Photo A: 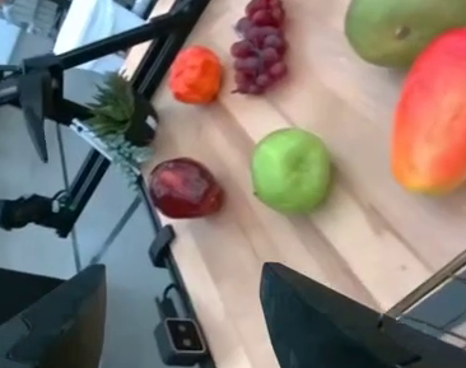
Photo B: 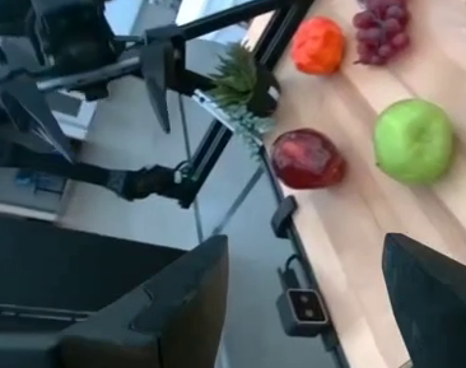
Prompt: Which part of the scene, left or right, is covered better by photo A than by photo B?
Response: right

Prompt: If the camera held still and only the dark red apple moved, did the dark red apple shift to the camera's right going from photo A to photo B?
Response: yes

